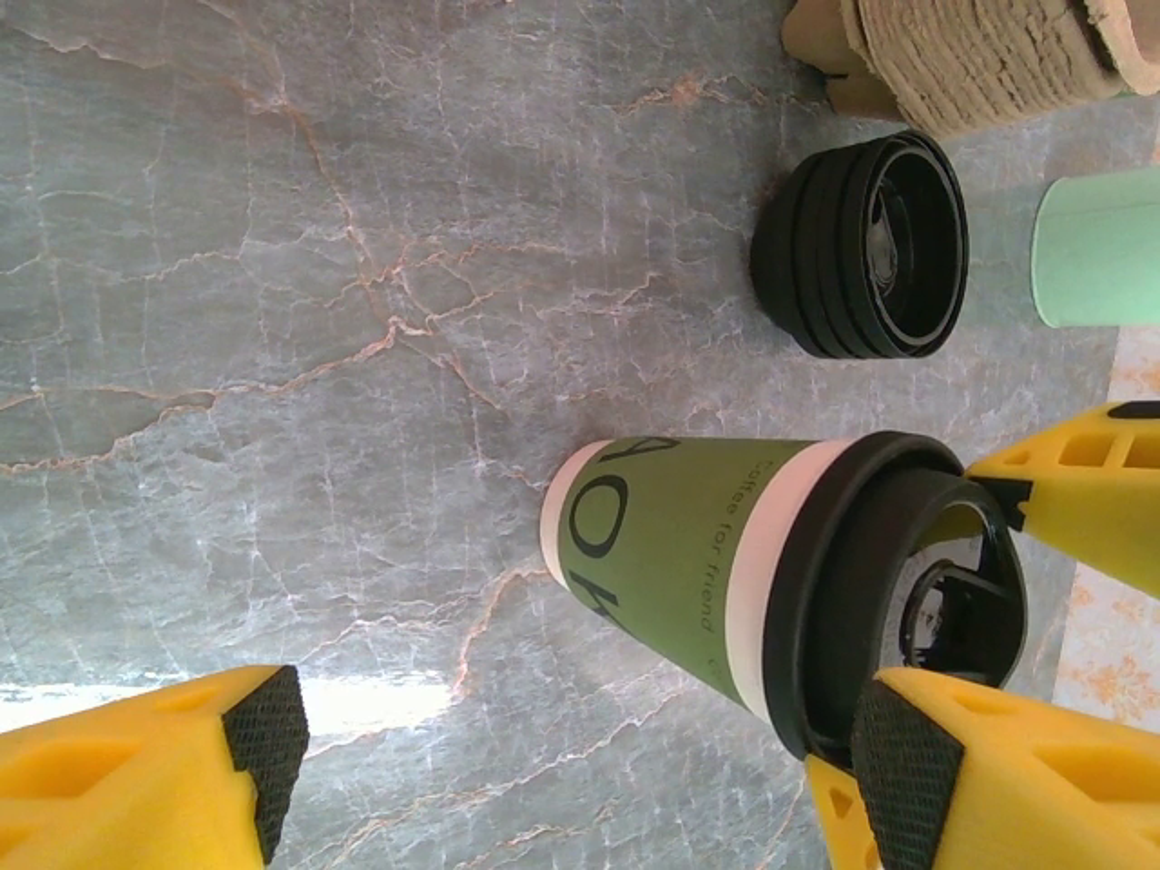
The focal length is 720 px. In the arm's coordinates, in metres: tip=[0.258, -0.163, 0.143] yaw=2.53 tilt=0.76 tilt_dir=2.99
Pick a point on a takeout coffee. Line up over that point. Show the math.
Takeout coffee: at (671, 544)
Spot straight below the gripper: (268, 514)
Offset right in the picture ≈ 0.081 m
Offset up in the picture ≈ -0.008 m
Picture right, in the arm's axes = (cos(yaw), sin(yaw)) = (cos(2.53), sin(2.53)) = (-0.819, 0.574)
Picture up, in the arm's axes = (-sin(yaw), cos(yaw)) = (-0.574, -0.819)
Move = offset right · picture right + offset up · picture up = 0.081 · (-0.819, 0.574) + (-0.008) · (-0.574, -0.819) = (-0.062, 0.053) m
Goal = tip + move = (0.258, -0.163) + (-0.062, 0.053) = (0.196, -0.110) m
Distance to move = √((-0.062)² + 0.053²) = 0.082 m
Lined up already (within 0.02 m)? 0.082 ≥ 0.02, so no
